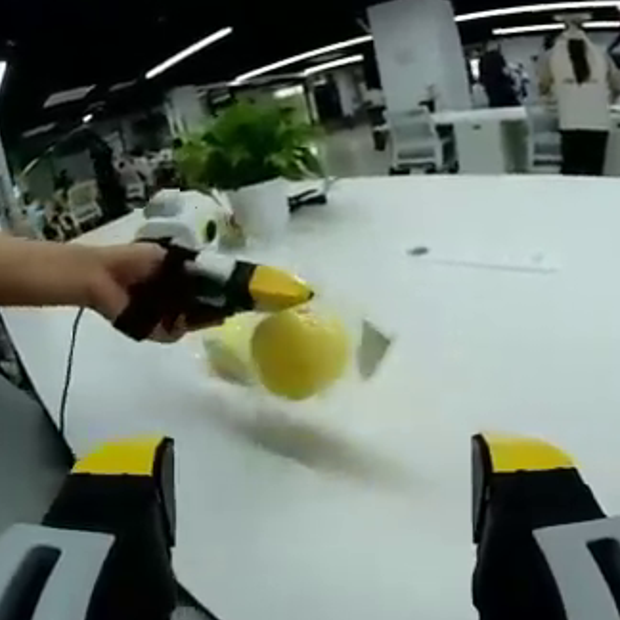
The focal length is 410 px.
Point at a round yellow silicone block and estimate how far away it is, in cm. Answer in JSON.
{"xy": [303, 345], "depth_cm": 31.1}
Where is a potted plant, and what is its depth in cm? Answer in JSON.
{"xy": [255, 146], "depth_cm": 88.2}
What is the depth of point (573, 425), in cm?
27.3
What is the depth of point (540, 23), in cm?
464.0
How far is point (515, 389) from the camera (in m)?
0.336
